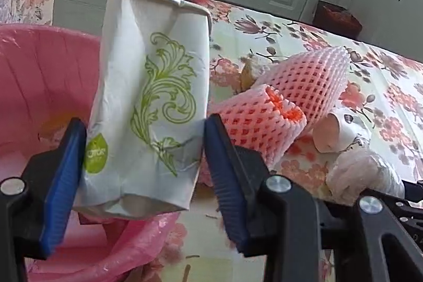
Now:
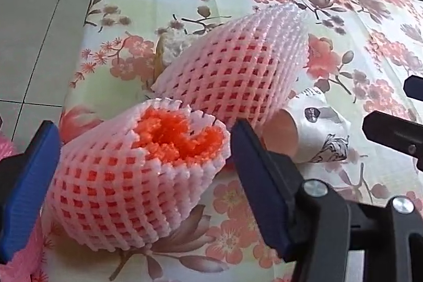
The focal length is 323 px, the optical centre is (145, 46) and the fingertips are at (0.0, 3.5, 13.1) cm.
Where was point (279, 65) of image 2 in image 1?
[331, 82]
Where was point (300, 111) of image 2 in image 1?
[341, 115]
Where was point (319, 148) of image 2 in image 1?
[351, 141]
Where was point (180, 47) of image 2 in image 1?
[263, 68]
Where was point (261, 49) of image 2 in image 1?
[323, 70]
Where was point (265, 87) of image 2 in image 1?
[322, 95]
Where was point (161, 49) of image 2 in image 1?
[249, 68]
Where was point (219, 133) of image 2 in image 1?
[298, 113]
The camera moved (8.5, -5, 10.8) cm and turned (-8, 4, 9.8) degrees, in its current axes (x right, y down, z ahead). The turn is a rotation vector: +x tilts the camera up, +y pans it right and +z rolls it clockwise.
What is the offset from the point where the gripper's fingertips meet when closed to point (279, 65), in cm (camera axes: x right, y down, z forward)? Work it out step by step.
In image 1: (331, 82)
Lens distortion: significant, but it mostly cancels in the depth
With the camera's turn undone = (331, 82) rotated by (8, -4, -9.8) degrees = (302, 7)
Parallax in y = 7 - 65 = -58 px
Pixels from centre = 7 - 46 = -39 px
Depth = (focal length * move down - pixels from centre * move ahead) / parallax = (323 * (-5) - (-39) * 10.8) / (-58) = (-1615 - (-421.2)) / (-58) = -1193.8 / (-58) = 20.6 cm
Right of the camera ≈ 9.2 cm
Down from the camera ≈ 1.3 cm
Offset = (right, down, depth) - fingertips = (9.2, 1.3, 20.6) - (0.0, 3.5, 13.1) = (9.2, -2.2, 7.5) cm
Would the fingertips close on that exact spot? no
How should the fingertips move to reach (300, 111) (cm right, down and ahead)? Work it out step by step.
In image 1: (341, 115)
Lens distortion: significant, but it mostly cancels in the depth
With the camera's turn undone = (341, 115) rotated by (8, -4, -9.8) degrees = (314, 37)
Parallax in y = 37 - 111 = -74 px
Pixels from centre = 37 - 46 = -9 px
Depth = (focal length * move down - pixels from centre * move ahead) / parallax = (323 * (-5) - (-9) * 10.8) / (-74) = (-1615 - (-97.2)) / (-74) = -1517.8 / (-74) = 20.5 cm
Right of the camera ≈ 10.9 cm
Down from the camera ≈ 4.6 cm
Offset = (right, down, depth) - fingertips = (10.9, 4.6, 20.5) - (0.0, 3.5, 13.1) = (10.9, 1.1, 7.4) cm
Would the fingertips close on that exact spot? no
